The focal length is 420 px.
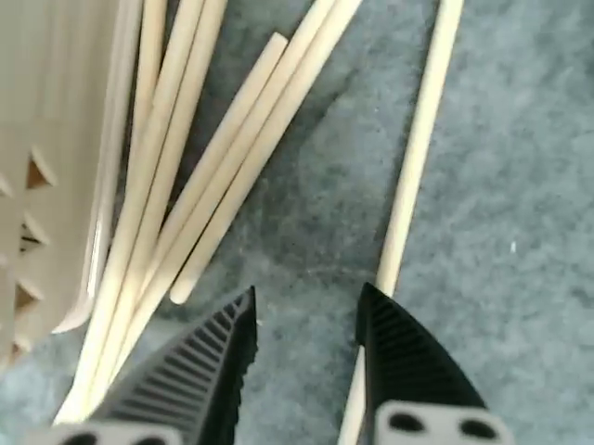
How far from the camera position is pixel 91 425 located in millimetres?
73

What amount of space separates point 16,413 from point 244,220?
12.6 cm

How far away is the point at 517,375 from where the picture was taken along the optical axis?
150 mm

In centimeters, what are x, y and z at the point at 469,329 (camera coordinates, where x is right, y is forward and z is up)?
(6.1, 14.4, -3.8)

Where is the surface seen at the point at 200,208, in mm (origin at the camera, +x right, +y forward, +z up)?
(-28, 133, 3)

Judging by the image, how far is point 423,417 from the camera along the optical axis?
0.231ft

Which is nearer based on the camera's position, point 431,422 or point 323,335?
point 431,422

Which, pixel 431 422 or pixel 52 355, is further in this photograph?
pixel 52 355

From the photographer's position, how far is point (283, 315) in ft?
0.479

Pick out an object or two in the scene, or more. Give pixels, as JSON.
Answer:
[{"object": "single chopstick", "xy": [415, 149]}]

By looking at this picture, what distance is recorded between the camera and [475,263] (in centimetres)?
13.6

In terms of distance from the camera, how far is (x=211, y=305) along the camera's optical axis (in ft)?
0.479

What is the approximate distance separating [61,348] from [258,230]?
87 millimetres

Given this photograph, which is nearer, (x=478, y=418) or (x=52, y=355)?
(x=478, y=418)

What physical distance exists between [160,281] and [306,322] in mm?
52

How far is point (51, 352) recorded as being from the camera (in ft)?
0.512

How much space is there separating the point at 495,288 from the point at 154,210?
11.3 cm

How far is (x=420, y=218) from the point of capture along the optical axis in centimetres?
13.2
